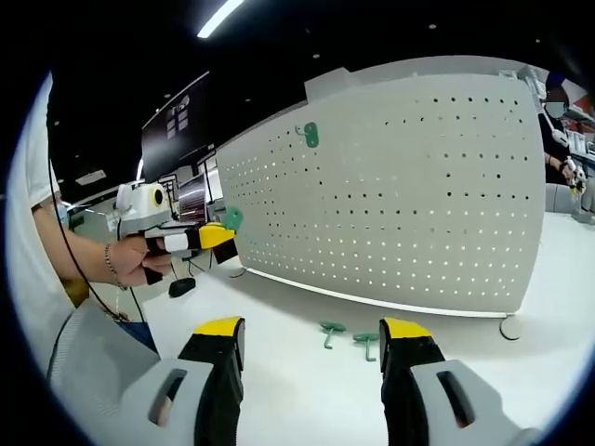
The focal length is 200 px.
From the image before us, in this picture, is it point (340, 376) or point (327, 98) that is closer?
point (340, 376)

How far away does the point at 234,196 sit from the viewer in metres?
0.503

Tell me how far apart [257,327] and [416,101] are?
45.4cm

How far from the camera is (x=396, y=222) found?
0.274 m

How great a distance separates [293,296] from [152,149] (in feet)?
3.300

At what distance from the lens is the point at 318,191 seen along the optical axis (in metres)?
0.341

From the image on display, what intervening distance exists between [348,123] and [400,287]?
282 mm

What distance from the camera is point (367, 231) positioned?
1.012 ft

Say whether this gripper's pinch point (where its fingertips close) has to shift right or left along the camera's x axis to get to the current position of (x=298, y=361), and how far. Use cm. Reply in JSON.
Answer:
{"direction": "left", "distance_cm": 2.6}

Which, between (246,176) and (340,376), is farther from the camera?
(246,176)

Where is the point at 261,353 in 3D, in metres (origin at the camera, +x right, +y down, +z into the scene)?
(-0.076, 0.203, 0.266)

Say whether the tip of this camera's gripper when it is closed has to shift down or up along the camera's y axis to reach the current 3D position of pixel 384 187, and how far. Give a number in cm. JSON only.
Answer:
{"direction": "up", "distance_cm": 11.5}

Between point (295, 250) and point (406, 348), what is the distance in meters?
0.372

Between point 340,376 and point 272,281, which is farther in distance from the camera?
point 272,281

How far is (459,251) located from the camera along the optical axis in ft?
0.733

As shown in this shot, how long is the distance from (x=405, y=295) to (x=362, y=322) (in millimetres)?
90

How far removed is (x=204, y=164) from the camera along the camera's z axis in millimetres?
5979

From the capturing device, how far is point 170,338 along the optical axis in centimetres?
29.1

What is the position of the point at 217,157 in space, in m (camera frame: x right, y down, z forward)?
(-0.269, -0.208, 0.507)

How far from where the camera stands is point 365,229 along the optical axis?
31.0cm

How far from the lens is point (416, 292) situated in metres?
0.285

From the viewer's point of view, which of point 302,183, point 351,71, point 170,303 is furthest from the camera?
point 351,71

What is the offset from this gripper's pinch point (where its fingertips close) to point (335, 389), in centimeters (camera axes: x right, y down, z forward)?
(2.2, 15.0, 5.9)

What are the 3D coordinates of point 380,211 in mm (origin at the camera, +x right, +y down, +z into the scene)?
(110, -26, 286)

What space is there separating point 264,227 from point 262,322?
0.728ft

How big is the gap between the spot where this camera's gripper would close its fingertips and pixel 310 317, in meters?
0.244

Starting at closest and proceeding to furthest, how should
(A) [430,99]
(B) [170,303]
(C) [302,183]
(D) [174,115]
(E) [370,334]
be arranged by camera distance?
(A) [430,99], (E) [370,334], (C) [302,183], (B) [170,303], (D) [174,115]
